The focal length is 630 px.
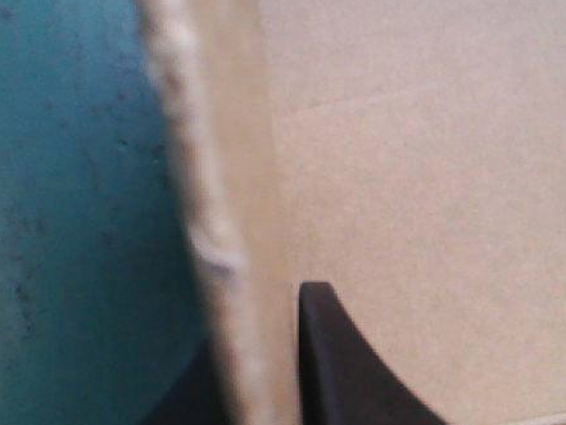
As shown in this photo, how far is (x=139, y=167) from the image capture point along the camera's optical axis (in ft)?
0.583

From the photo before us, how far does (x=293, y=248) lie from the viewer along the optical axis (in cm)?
16.8

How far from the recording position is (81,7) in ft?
0.559

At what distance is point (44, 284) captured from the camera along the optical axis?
0.180m

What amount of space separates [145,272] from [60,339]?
3.0 centimetres

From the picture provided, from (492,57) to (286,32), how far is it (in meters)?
0.053

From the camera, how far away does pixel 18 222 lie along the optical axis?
177 millimetres

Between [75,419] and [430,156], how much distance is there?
0.406 feet

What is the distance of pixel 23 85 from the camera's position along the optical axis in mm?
171

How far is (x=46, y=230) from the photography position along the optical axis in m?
0.178

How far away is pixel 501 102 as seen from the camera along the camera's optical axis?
16.4 cm

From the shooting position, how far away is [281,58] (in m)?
0.160

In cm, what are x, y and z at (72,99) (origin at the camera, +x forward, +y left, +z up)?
(17.3, 5.8, 3.1)

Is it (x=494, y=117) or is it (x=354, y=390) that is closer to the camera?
(x=354, y=390)

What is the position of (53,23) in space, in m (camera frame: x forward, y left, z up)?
(0.170, 0.063, 0.051)

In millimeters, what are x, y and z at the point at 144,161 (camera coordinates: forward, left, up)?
(177, 39, 14)

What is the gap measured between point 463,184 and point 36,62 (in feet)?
0.391

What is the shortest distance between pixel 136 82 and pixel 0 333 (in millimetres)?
79

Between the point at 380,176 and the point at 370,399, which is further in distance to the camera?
the point at 380,176

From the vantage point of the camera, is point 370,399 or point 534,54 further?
point 534,54

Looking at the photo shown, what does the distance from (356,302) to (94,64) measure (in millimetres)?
96
